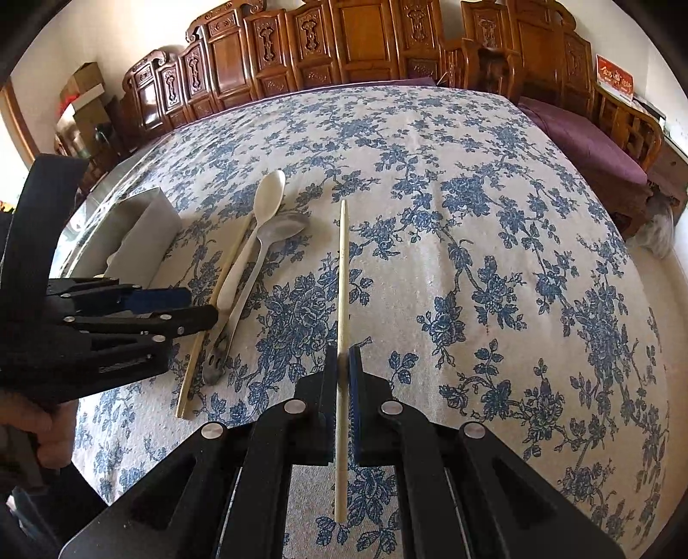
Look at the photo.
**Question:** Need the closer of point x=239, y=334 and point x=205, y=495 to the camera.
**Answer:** That's point x=205, y=495.

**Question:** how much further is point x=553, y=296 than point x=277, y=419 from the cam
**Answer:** Around 7.5 centimeters deeper.

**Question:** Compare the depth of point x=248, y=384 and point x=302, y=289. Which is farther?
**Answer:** That's point x=302, y=289.

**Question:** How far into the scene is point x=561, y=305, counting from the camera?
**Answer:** Roughly 14.3 centimeters from the viewpoint.

